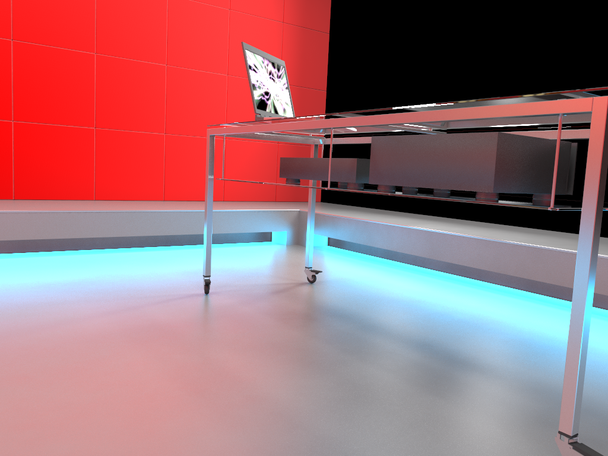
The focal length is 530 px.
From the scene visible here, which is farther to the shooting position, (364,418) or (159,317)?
(159,317)

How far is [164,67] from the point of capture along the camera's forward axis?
3865mm

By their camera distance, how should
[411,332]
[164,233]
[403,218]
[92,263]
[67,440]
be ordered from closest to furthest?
[67,440], [411,332], [92,263], [164,233], [403,218]

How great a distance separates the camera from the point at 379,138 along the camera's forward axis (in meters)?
1.55

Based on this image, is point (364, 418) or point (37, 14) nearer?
point (364, 418)

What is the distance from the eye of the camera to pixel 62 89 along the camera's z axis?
3.49 metres

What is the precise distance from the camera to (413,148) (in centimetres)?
144

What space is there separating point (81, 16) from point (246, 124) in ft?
7.44

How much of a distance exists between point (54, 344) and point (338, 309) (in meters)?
1.00

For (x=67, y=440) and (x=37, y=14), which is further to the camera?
(x=37, y=14)

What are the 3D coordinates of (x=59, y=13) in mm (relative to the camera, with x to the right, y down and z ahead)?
(-1591, -1395, 3421)

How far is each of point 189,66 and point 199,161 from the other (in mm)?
715

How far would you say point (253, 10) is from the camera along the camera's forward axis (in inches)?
166

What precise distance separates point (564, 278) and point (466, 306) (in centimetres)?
43

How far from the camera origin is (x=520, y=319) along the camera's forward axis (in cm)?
203

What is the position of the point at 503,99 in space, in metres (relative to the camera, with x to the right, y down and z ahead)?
(0.40, -0.25, 1.04)

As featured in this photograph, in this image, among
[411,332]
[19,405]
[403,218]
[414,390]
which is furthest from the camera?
[403,218]

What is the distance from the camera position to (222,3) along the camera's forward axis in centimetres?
407

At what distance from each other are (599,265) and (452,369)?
1.01 metres

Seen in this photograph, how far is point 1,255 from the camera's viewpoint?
9.26 ft

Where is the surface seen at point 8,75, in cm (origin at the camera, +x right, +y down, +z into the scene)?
(-185, -96, 330)

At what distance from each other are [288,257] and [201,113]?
1544 mm

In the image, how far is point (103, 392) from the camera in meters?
1.20
